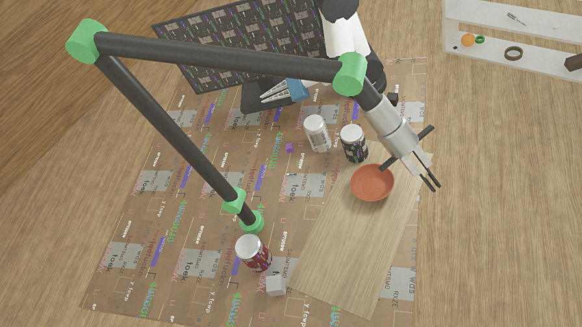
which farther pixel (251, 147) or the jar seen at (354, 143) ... Pixel (251, 147)
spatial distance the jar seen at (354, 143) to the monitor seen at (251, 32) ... 1.6 ft
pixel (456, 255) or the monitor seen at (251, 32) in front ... The monitor seen at (251, 32)
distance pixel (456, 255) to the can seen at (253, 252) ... 4.1 ft
